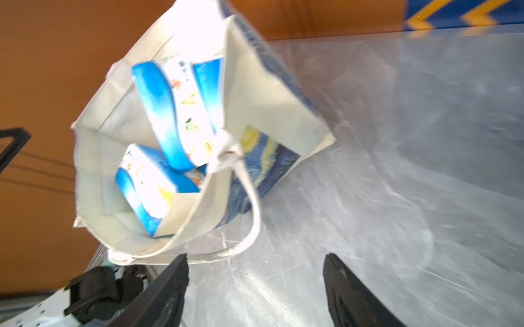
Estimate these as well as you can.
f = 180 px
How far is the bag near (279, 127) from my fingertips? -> 7.8 in
